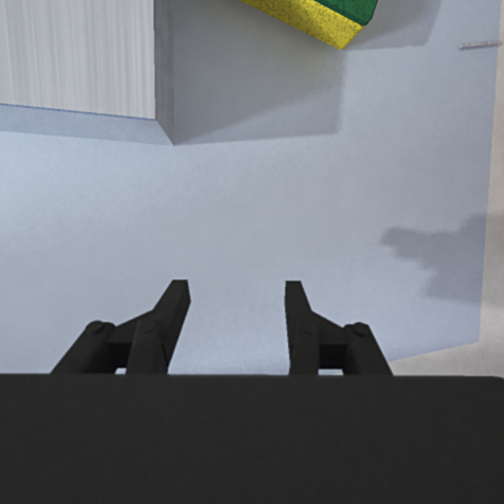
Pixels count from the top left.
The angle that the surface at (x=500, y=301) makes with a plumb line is 90°.
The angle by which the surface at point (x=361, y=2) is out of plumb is 90°.
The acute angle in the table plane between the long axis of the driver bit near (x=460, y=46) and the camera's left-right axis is 10°.
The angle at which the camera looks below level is 76°.
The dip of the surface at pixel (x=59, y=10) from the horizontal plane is 0°.
